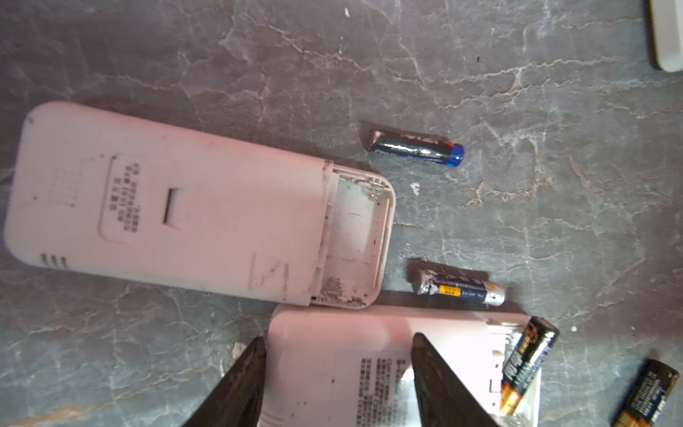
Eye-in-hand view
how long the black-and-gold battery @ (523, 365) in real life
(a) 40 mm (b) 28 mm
a
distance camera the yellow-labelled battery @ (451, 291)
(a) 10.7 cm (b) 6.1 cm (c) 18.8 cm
a
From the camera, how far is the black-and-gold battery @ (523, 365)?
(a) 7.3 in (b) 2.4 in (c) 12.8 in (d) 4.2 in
d
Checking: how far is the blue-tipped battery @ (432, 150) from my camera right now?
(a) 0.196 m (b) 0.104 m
b
